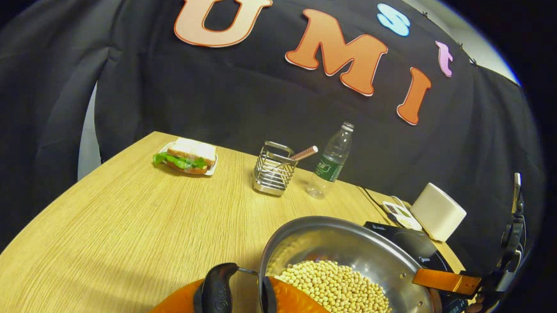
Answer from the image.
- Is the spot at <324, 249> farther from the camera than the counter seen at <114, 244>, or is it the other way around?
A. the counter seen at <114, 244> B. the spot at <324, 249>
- B
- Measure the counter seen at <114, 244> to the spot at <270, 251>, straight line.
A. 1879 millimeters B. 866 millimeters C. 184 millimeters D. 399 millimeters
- C
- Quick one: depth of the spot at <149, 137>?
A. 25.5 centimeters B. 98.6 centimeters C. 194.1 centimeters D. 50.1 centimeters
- D
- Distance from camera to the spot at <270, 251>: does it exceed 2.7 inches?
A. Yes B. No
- A
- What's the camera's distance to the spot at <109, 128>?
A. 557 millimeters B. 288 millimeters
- A
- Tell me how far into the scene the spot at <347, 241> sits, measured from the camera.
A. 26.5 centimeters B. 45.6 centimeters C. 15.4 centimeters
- A
